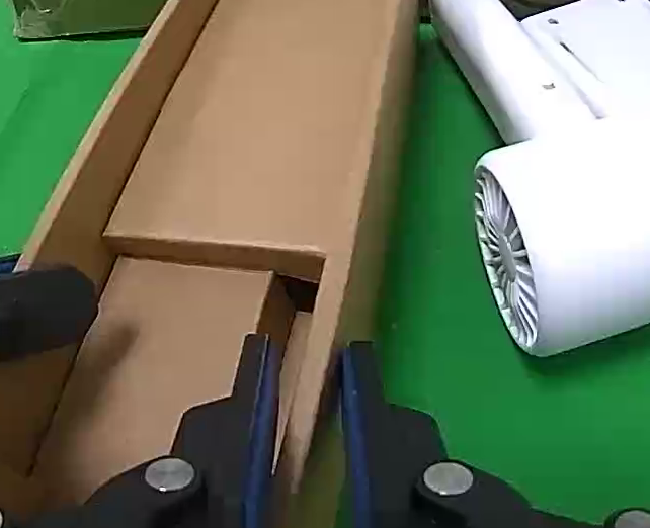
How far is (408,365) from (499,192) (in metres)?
0.054

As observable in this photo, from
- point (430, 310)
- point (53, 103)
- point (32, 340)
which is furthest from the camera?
point (53, 103)

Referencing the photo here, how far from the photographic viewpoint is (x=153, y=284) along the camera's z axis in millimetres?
161

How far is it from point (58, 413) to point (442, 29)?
0.178m

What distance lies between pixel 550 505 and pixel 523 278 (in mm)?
58

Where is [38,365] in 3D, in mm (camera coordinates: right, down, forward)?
(-71, 27, 142)

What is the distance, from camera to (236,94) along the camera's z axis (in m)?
0.185

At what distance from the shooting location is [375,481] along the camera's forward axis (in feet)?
0.276

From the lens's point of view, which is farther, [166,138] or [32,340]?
[166,138]

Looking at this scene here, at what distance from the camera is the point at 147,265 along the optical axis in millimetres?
164

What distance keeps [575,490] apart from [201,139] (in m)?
0.142

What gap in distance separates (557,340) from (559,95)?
0.069 m

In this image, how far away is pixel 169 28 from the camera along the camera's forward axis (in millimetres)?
188

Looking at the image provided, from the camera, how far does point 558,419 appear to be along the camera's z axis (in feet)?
0.487

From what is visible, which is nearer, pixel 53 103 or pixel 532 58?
pixel 532 58

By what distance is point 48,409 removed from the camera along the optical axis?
144 mm

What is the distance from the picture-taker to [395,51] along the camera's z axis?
0.554 ft

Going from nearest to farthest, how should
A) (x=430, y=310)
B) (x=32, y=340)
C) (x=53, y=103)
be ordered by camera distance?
1. (x=32, y=340)
2. (x=430, y=310)
3. (x=53, y=103)

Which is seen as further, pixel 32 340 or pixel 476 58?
pixel 476 58

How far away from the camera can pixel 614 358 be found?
15.4 centimetres

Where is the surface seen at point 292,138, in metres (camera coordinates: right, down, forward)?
(-0.009, -0.035, 0.172)

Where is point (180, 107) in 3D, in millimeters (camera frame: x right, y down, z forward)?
(-46, -49, 187)

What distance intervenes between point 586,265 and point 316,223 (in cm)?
6.7
